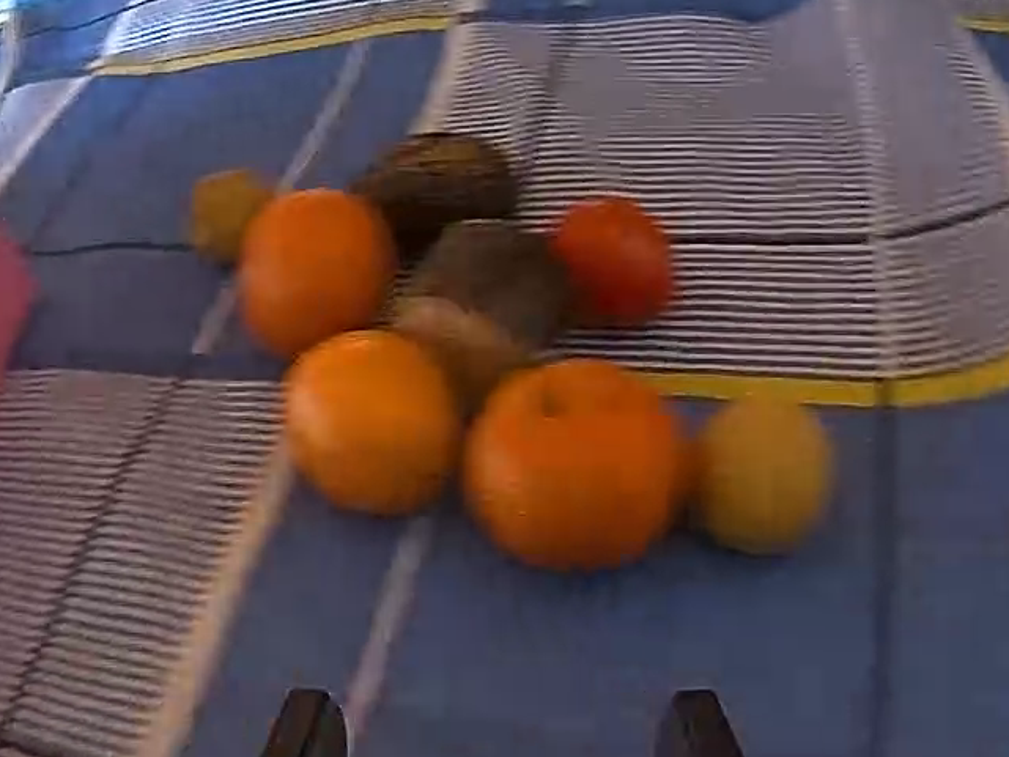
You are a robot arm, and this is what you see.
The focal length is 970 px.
> Which is safer from a crop that removes the top part of the photo, the red tomato located at [616, 260] or the yellowish fruit located at [765, 472]?
the yellowish fruit
> In a list sorted by increasing x-coordinate, would an object exactly at the image centre come after or before the yellowish fruit located at [765, 472]?
before
